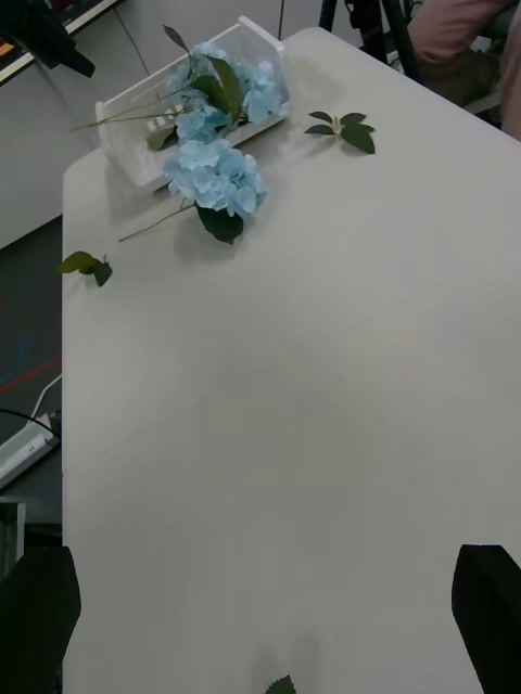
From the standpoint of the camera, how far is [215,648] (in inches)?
14.43

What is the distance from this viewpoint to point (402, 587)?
34.3 centimetres

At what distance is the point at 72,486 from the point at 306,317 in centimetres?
35.6

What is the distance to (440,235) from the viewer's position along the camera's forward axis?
52.8 cm

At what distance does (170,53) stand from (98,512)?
8.024ft

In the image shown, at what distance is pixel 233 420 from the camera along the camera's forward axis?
489mm

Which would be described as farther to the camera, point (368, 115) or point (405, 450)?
point (368, 115)

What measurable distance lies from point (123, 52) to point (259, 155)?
6.220ft

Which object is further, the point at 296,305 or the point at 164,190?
the point at 164,190

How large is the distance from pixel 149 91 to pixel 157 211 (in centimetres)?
32.6

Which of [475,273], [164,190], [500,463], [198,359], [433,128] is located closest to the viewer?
[500,463]

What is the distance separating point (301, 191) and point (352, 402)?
1.274 ft

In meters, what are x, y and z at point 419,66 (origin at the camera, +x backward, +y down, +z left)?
(-1.212, -0.811, -0.473)

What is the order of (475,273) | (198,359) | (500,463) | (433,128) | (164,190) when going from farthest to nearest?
(164,190)
(433,128)
(198,359)
(475,273)
(500,463)

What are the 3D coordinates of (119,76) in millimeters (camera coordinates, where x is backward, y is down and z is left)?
(-2220, -1433, 710)

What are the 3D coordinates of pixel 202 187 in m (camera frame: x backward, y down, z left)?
(-0.638, -0.243, 0.079)

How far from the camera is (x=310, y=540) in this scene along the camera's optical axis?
15.25 inches

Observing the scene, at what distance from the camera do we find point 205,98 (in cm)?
85.3

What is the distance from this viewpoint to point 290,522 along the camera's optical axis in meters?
0.403

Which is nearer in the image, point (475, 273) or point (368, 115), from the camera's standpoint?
point (475, 273)

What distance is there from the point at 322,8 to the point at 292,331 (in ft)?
3.671

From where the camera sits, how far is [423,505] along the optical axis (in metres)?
0.370

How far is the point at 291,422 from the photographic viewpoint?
46.1cm
